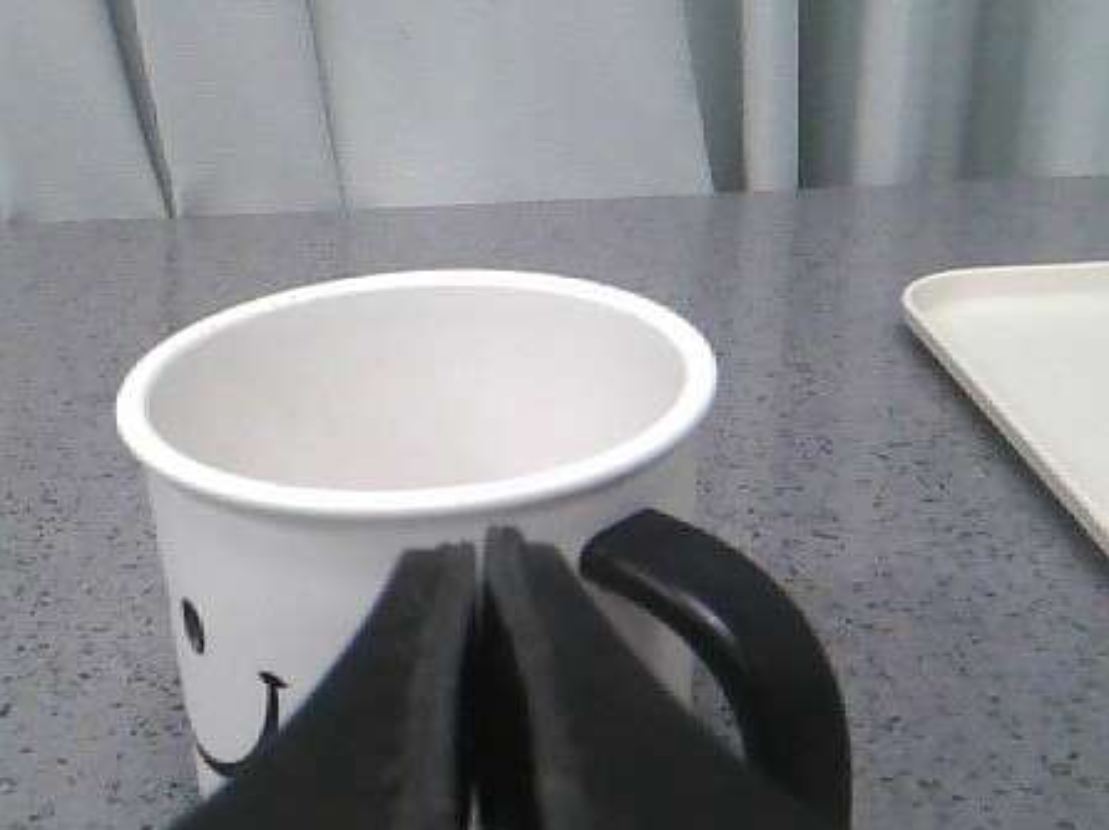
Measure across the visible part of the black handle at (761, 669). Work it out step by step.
Actual size ≈ 4.2 cm
Edge pixels: (627, 518), (849, 769)
Size in the image = sqrt((849 - 627)^2 + (769 - 518)^2) = 335 px
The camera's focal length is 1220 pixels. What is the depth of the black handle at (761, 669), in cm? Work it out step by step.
Distance = focal length * actual size / size in the image = 1220 * 4.2 / 335 = 15.3 cm
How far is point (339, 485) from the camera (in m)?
0.24
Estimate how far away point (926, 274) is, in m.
0.48
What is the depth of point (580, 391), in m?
0.23
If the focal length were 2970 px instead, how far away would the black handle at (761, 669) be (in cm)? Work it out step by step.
Distance = focal length * actual size / size in the image = 2970 * 4.2 / 335 = 37.2 cm
